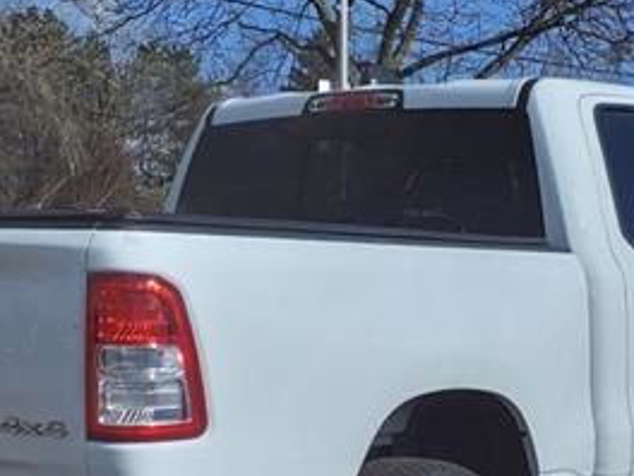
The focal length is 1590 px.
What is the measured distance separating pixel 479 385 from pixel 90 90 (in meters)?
28.9

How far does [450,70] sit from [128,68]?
36.7 ft

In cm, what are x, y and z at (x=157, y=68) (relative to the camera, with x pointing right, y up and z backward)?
(-293, 309, -2941)

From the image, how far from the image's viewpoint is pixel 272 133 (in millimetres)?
5945

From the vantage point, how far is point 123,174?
38601 millimetres

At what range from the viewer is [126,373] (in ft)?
12.2

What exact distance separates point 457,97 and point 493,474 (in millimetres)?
1350

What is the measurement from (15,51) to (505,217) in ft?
79.0

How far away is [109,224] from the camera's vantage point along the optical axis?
3.78 m

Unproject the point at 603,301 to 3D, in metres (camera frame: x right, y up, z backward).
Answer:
(0.91, -0.20, -5.03)

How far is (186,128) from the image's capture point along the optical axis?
3344 cm

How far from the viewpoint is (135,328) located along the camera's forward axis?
12.2 feet

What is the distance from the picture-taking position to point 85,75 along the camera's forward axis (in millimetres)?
31098

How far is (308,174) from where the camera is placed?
584cm

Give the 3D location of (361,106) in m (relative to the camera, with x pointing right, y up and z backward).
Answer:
(0.16, 0.46, -5.71)

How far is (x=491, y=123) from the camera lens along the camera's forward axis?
5.36m
